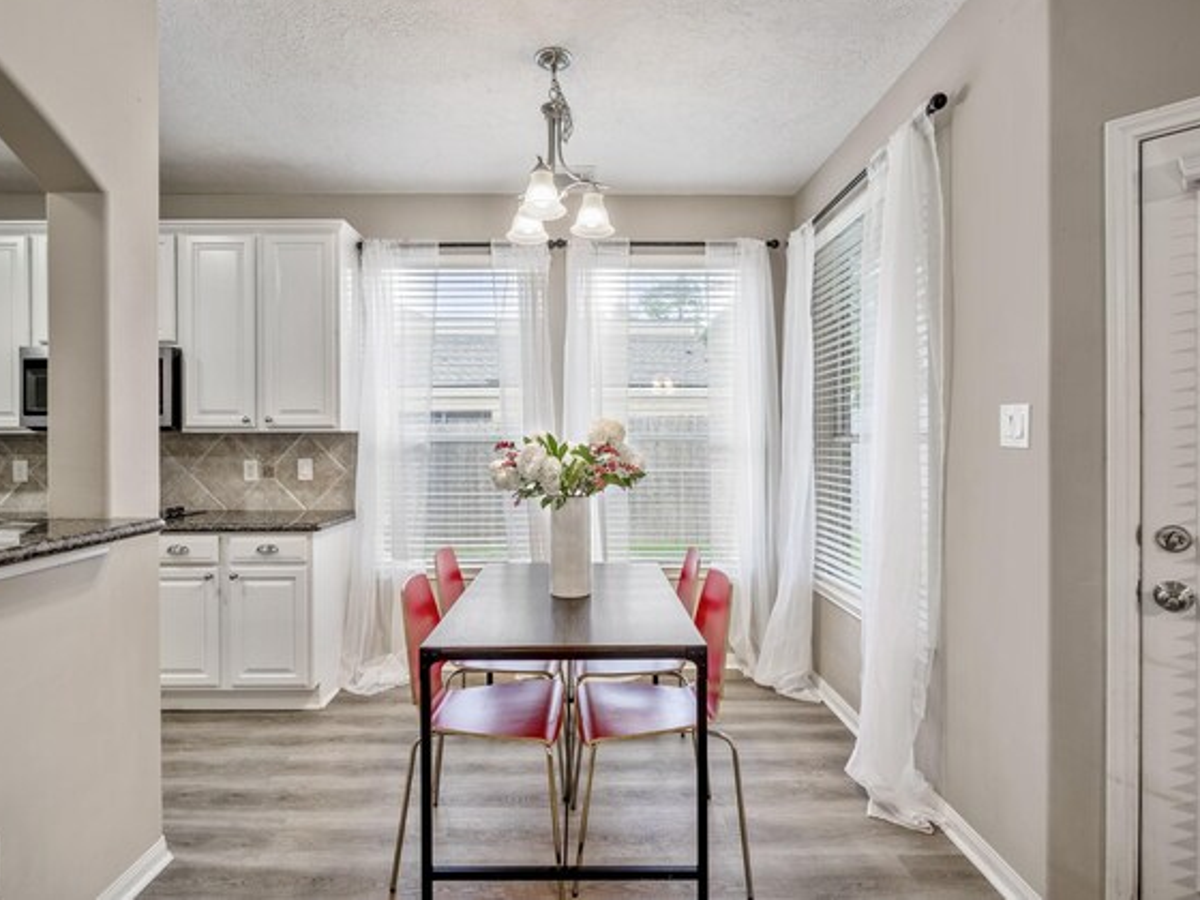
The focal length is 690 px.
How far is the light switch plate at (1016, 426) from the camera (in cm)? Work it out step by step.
Edge pixels: (1014, 403), (1014, 449)
Real size ≈ 12.9 cm
Size in pixels = 449 - 403 = 46 px
Distance = focal length * real size / size in pixels = 690 * 12.9 / 46 = 193.5 cm
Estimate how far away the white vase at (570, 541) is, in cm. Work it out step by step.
Edge pixels: (569, 497), (570, 599)
Real size ≈ 34.8 cm
Size in pixels = sqrt((570 - 569)^2 + (599 - 497)^2) = 102 px
Distance = focal length * real size / size in pixels = 690 * 34.8 / 102 = 235.4 cm
